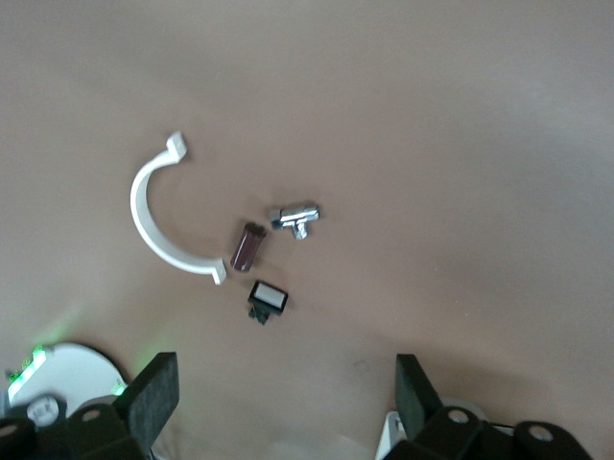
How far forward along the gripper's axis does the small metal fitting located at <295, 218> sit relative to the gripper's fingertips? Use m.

About 0.283 metres along the axis.

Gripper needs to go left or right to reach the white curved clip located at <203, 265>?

Left, no doubt.

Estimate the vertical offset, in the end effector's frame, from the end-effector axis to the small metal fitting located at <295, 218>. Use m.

Go 0.057 metres up.

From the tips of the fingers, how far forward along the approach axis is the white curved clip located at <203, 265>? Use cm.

About 33.5 centimetres.

